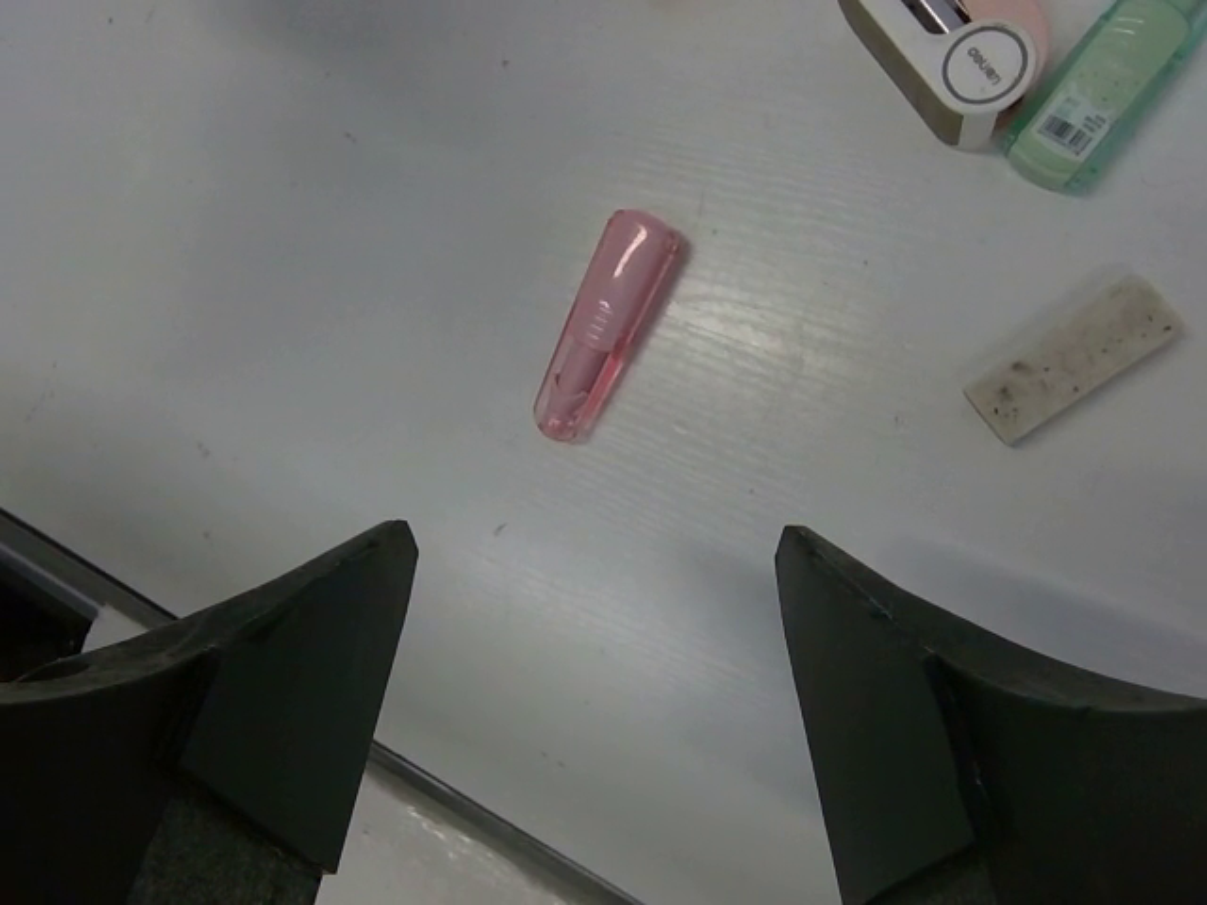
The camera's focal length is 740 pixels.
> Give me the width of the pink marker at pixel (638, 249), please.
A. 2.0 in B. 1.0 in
B. 1.0 in
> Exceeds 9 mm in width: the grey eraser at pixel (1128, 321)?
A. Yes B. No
A. Yes
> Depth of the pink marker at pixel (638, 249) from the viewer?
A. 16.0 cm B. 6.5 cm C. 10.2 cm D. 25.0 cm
D. 25.0 cm
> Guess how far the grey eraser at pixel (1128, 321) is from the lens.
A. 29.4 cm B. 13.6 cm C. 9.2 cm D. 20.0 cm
D. 20.0 cm
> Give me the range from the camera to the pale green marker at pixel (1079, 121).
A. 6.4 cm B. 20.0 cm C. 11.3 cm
B. 20.0 cm
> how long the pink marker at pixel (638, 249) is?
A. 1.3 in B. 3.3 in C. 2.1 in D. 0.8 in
B. 3.3 in
